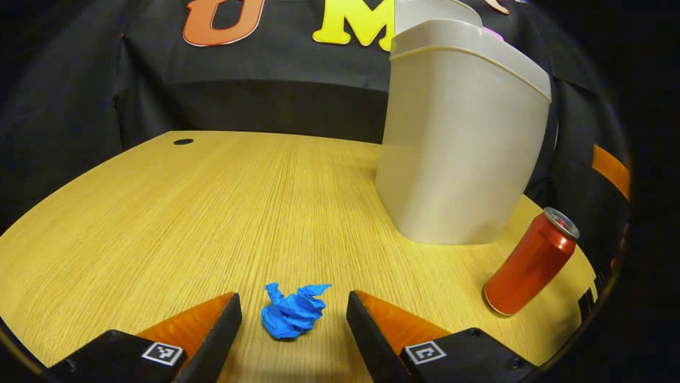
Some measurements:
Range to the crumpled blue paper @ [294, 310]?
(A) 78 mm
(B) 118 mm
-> B
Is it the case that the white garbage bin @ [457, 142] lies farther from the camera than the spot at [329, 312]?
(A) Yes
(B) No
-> A
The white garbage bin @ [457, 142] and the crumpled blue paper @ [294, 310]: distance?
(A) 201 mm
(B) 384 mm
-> A
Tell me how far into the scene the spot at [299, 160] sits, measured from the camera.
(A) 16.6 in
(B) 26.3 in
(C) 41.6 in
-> A
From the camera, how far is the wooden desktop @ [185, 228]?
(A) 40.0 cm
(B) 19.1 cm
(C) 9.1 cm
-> B
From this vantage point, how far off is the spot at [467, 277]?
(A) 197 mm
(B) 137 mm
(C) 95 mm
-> A
